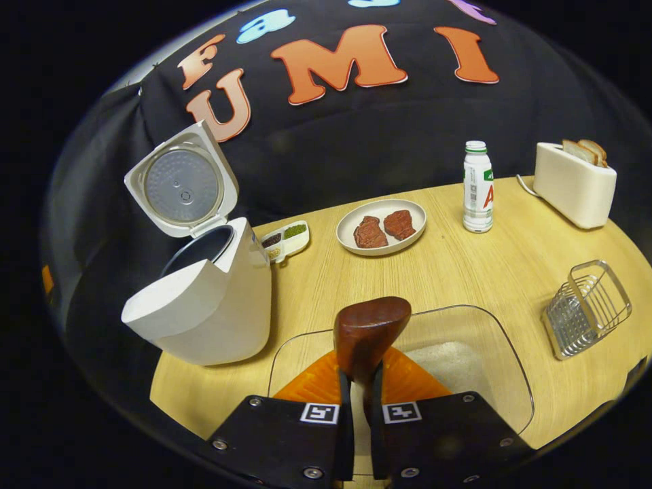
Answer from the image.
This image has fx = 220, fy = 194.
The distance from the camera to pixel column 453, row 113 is 42 cm.
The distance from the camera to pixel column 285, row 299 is 39 cm.
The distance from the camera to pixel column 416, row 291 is 29 cm.
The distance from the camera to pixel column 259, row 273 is 36 cm.
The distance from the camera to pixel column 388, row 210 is 50 cm.
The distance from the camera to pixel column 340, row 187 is 68 cm.
